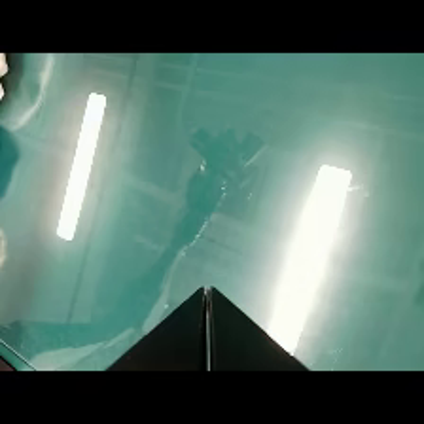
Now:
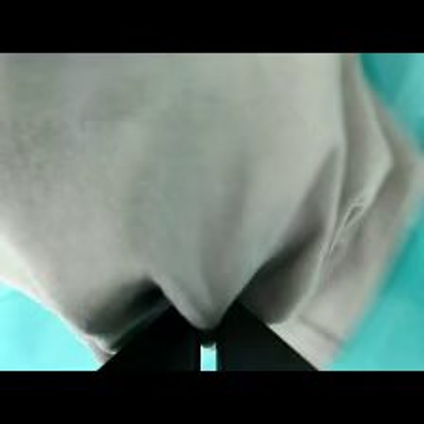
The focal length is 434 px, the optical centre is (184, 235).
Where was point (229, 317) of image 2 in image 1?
on the gripper
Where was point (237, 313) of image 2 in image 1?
on the gripper
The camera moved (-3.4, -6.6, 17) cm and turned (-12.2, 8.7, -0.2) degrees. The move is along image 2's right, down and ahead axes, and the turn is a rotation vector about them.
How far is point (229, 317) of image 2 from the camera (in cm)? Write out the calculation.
Same point in image 1: it moves with the camera, so can't triangulate
Depth ≈ 13.5 cm
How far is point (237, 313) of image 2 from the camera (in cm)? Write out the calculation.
Same point in image 1: it moves with the camera, so can't triangulate
Depth ≈ 13.8 cm
